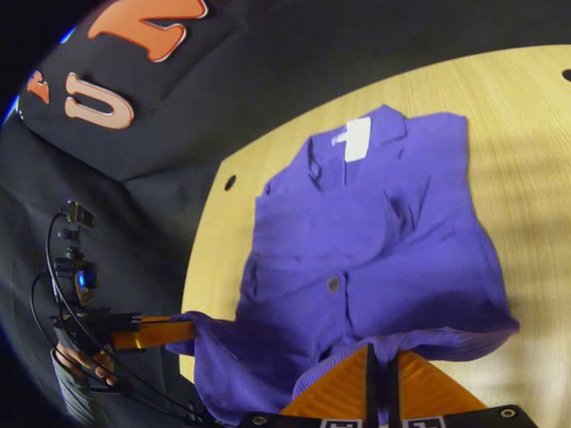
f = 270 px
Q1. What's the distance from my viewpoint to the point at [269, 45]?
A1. 39.9 centimetres

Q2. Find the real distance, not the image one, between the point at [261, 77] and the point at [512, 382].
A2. 67.0 centimetres

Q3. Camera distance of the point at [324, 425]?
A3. 6.0 centimetres

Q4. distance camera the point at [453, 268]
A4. 21.9 centimetres

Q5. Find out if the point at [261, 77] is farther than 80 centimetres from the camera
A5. No

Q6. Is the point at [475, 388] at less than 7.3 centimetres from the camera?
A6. No

